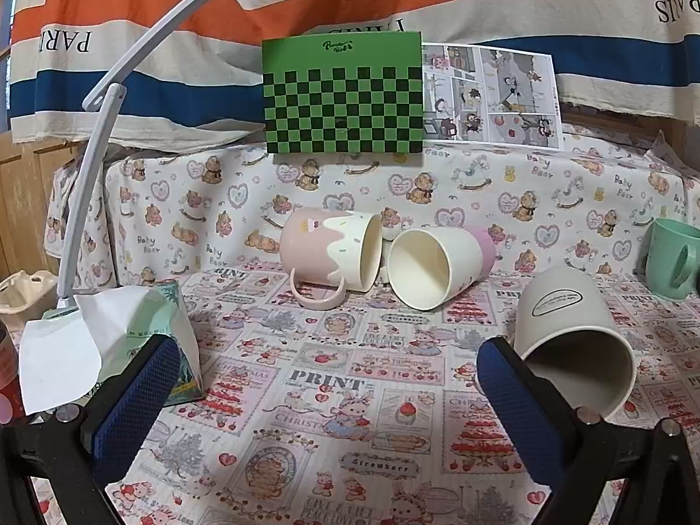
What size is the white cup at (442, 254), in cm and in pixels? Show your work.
Physical size ≈ 10.4 cm
Opposite edges: (391, 286), (477, 234)
Size in pixels = √((477 - 391)² + (286 - 234)²) = 100 px
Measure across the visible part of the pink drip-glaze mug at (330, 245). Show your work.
Physical size ≈ 10.1 cm
Opposite edges: (325, 310), (333, 210)
Size in pixels = √((333 - 325)² + (310 - 210)²) = 100 px
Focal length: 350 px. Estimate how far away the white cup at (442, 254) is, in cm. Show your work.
Distance = focal length · physical size / size in pixels = 350 · 10.4 / 100 = 36.4 cm
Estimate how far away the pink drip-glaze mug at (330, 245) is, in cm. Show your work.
Distance = focal length · physical size / size in pixels = 350 · 10.1 / 100 = 35.4 cm
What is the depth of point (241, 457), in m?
0.171
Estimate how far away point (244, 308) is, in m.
0.341
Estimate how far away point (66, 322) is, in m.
0.180
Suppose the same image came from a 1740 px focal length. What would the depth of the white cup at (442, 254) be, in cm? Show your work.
Distance = focal length · physical size / size in pixels = 1740 · 10.4 / 100 = 181.0 cm
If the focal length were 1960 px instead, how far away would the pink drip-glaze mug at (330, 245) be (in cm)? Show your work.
Distance = focal length · physical size / size in pixels = 1960 · 10.1 / 100 = 198.0 cm
